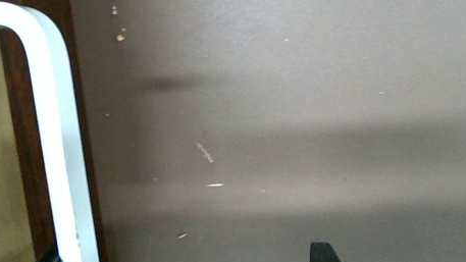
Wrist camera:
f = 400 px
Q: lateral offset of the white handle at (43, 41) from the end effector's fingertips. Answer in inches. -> left 1.8in
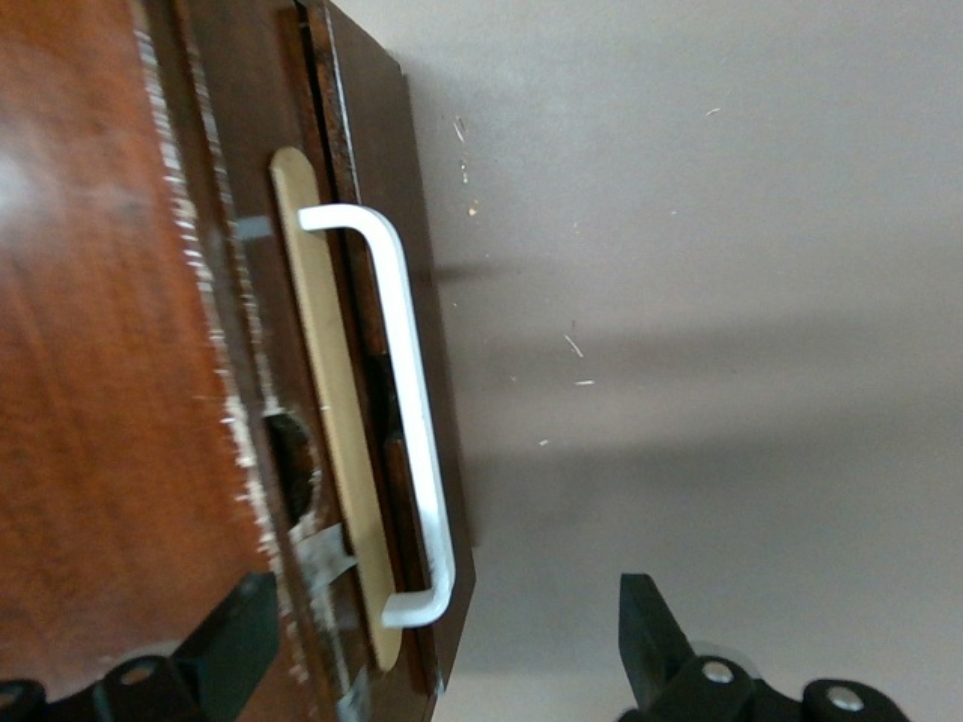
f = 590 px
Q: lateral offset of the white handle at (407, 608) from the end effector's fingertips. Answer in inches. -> left 0.8in
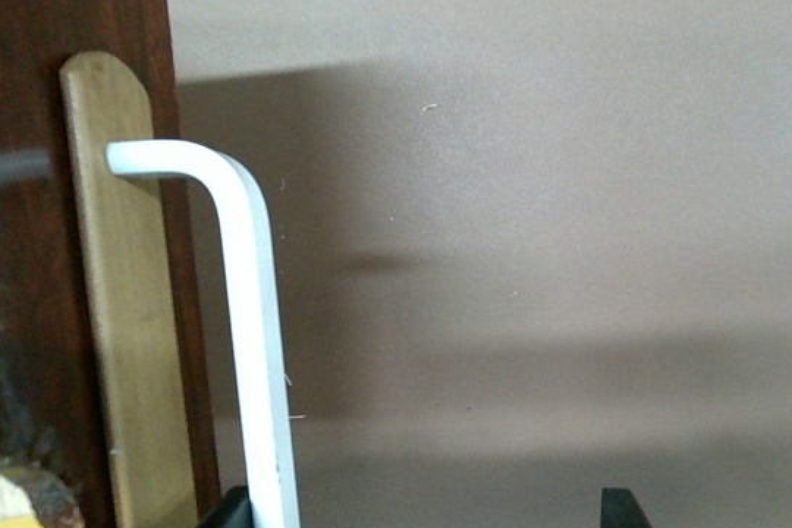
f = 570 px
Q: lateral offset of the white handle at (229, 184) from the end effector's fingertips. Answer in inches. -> left 1.8in
